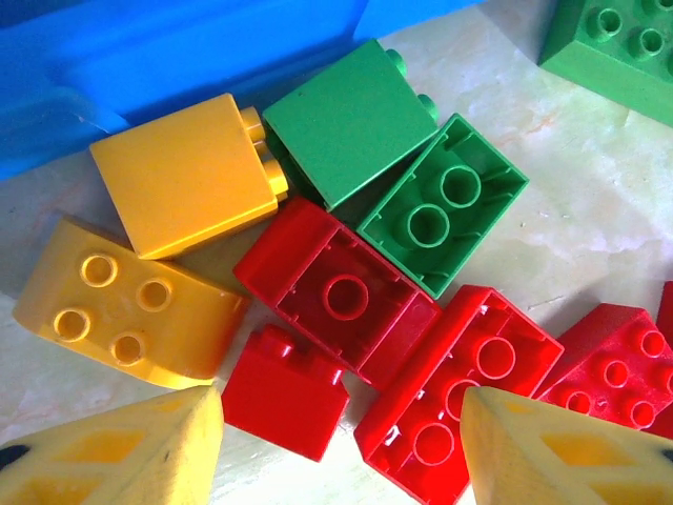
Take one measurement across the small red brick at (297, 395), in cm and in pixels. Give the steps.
Actual size ≈ 3.1 cm
Opposite edges: (235, 367), (341, 415)
Size in the image = √((341 − 235)² + (415 − 367)²) = 116 px
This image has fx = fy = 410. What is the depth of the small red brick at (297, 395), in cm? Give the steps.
Distance = focal length × actual size / size in the image = 410 × 3.1 / 116 = 11.0 cm
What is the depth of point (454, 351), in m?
0.129
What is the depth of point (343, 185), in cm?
11.2
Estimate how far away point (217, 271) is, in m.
0.137
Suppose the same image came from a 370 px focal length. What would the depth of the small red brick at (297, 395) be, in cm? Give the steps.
Distance = focal length × actual size / size in the image = 370 × 3.1 / 116 = 9.9 cm
